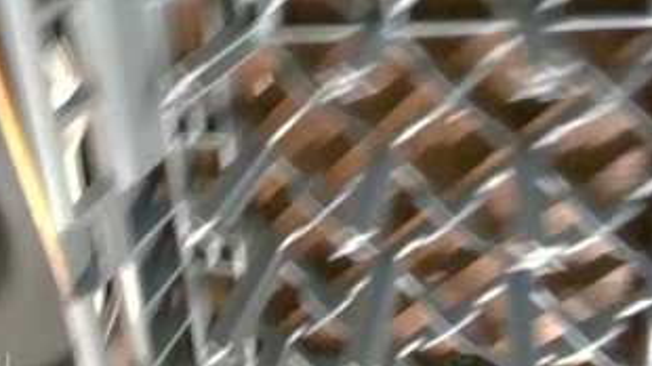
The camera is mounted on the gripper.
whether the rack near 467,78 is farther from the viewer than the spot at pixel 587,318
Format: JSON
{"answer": false}

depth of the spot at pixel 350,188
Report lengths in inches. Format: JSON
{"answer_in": 11.9}

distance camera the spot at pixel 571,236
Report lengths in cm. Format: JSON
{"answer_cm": 29.6}

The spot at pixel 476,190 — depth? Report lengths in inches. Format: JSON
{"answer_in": 11.5}

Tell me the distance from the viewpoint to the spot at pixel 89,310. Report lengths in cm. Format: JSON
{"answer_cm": 25.8}

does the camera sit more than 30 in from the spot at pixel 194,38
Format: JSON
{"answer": false}

